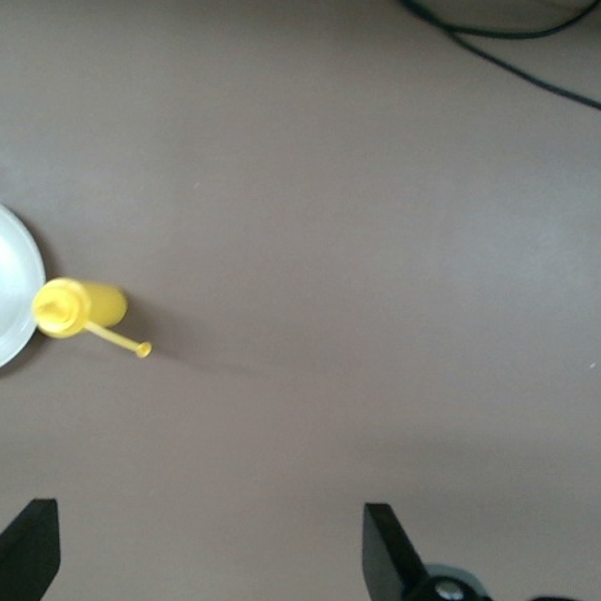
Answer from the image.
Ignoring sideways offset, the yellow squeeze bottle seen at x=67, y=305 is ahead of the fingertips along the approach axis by 26.6 centimetres.
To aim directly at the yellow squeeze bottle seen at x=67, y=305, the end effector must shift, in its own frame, up.
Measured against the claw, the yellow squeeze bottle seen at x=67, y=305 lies left.
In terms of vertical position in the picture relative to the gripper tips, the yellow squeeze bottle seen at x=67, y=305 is further up.
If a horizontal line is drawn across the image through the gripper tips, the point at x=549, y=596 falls below it.
